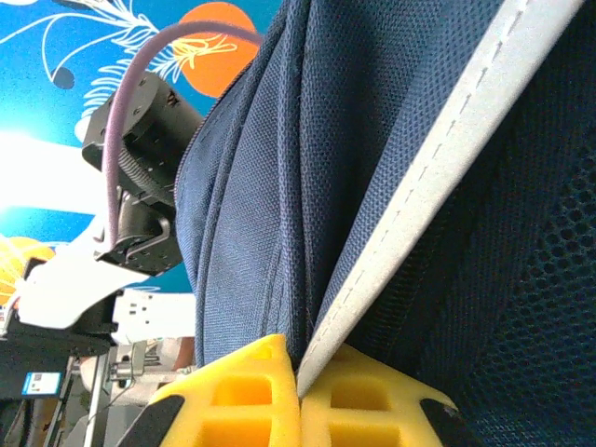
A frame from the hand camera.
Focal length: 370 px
**i need the depth for the spot at (102, 367)**
35.6in

**Is it more than 3.7in from the camera to the spot at (327, 368)?**
no

**what is distance between the spot at (327, 368) and the spot at (102, 367)**
40.2in

**How far off is the spot at (162, 88) from whoever took this picture?**
8.3in

